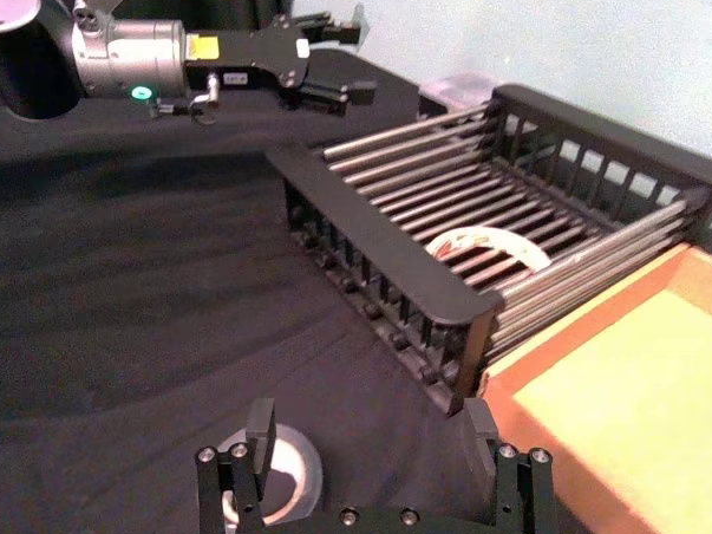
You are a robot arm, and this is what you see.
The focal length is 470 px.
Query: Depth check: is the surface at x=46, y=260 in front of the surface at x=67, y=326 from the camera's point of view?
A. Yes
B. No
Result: B
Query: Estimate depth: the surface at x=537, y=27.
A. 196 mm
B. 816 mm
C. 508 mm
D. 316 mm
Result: C
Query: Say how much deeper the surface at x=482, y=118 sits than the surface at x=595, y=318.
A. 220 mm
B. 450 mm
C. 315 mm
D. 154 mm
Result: D
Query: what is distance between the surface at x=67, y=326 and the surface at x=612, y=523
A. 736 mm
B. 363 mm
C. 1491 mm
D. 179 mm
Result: B
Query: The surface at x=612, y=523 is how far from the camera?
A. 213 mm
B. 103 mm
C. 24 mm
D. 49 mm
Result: A
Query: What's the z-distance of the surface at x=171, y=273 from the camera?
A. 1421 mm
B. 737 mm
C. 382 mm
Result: C
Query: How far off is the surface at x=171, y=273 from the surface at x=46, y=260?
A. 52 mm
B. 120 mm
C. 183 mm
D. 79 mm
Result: B
